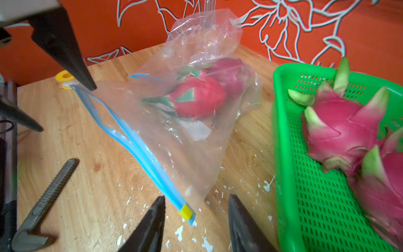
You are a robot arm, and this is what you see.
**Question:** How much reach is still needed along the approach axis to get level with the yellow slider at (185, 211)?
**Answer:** 40 mm

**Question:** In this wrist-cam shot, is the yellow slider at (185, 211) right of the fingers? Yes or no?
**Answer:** no

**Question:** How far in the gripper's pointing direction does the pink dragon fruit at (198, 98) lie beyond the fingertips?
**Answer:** 203 mm

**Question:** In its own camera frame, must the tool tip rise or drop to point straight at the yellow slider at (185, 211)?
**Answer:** down

